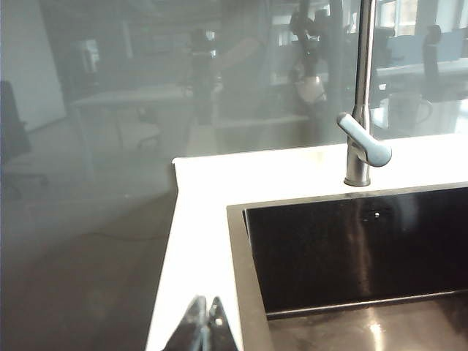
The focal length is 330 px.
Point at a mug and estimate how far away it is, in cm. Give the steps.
Location: (404, 104)
Edges: (388, 111), (432, 111)
Apparent size = 432 - 388 = 44 px
Real size ≈ 8.9 cm
Depth = focal length · real size / apparent size = 330 · 8.9 / 44 = 66.8 cm
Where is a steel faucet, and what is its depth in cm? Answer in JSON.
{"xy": [366, 151], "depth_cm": 52.1}
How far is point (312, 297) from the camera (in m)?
0.576
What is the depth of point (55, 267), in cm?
69.0
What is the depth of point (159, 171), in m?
0.646
